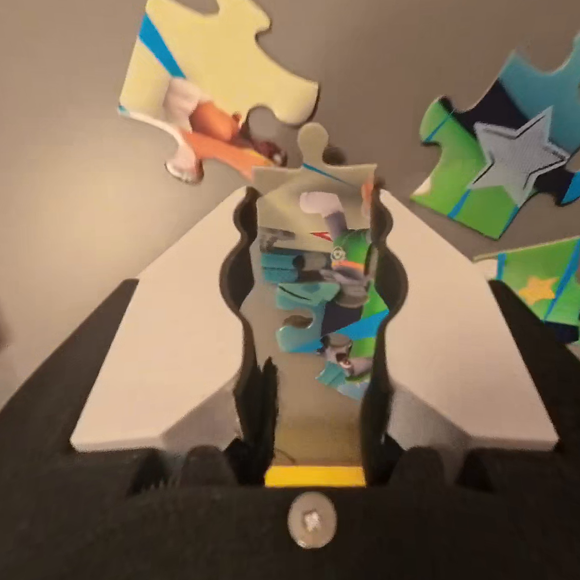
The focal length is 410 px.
(1) Is point (497,232) at less than 0.068m from the camera?
A. No
B. Yes
Solution: A
(2) Is point (297,127) at less than 0.3m from the camera?
A. Yes
B. No
Solution: A
(3) Is point (105,18) at less than 0.07m from the camera?
A. No
B. Yes
Solution: A
(4) Is point (217,99) at less than 0.3m from the camera?
A. Yes
B. No
Solution: A
(5) Is point (318,541) at less than 0.04m from the camera?
A. Yes
B. No
Solution: B
(6) Is point (223,153) at less than 0.2m from the camera?
A. Yes
B. No
Solution: A
(7) camera to point (223,419) distance pls
A. 0.073m
B. 0.154m
Solution: A
